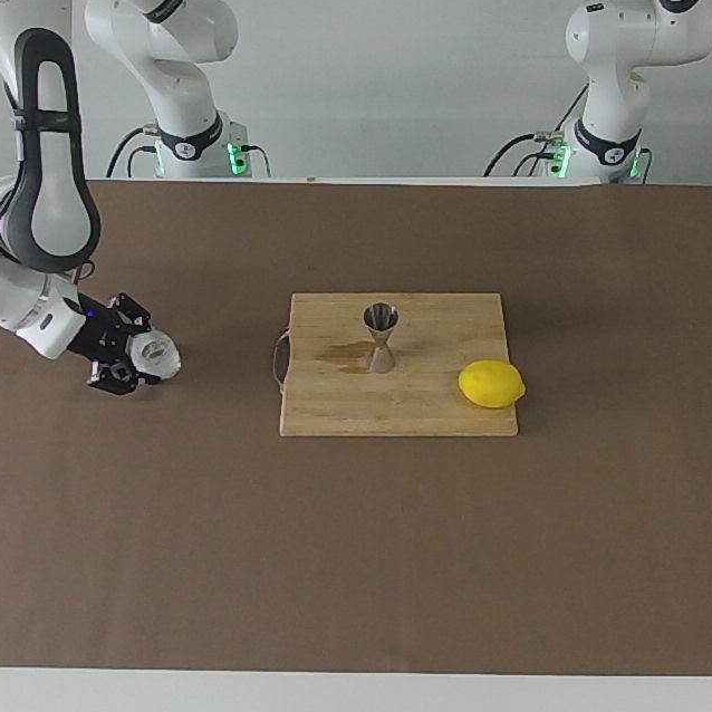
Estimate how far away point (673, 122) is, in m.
1.930
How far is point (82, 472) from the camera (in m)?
0.920
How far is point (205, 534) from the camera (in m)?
0.875
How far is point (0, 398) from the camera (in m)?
0.983
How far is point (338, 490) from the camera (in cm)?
90.9
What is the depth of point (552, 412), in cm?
98.3
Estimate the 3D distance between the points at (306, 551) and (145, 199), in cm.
69.8
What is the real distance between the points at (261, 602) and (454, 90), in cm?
142.3
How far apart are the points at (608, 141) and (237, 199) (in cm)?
69.8
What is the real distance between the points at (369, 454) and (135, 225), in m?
0.587
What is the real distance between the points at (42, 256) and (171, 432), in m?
0.322
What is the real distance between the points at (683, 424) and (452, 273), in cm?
41.6
